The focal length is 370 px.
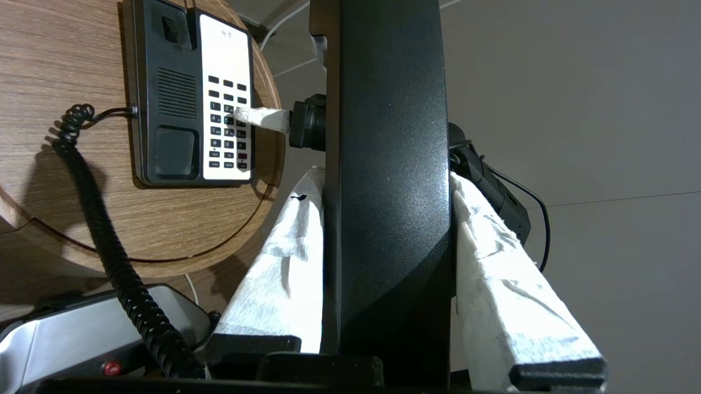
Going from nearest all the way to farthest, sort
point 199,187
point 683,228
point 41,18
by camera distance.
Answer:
point 41,18, point 199,187, point 683,228

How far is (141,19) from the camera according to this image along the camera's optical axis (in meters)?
0.395

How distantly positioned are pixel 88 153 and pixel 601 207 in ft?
2.797

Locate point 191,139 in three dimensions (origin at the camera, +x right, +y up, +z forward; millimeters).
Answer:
(-193, 70, 444)

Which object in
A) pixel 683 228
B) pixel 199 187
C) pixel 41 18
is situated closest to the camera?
pixel 41 18

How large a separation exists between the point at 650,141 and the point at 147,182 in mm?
838

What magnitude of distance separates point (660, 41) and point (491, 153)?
35.3cm

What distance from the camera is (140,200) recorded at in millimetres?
424

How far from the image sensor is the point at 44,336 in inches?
23.34

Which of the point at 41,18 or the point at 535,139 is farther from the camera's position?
the point at 535,139

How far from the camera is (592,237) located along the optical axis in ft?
2.408

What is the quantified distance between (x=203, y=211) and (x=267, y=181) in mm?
121

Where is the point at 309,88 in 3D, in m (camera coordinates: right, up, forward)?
(-0.122, 0.330, 1.116)

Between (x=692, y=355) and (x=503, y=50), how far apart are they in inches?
27.35

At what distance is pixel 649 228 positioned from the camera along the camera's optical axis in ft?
2.239

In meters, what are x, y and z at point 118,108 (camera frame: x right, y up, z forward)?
(-0.257, 0.098, 0.403)

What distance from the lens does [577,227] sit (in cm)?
74.7

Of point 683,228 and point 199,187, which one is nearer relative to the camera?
point 199,187

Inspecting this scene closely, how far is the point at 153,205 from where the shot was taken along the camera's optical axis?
1.433ft

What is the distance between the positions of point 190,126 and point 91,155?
4.16 inches

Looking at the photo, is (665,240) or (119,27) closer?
(119,27)

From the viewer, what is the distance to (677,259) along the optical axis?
66.1 centimetres

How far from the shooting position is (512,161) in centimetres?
81.5
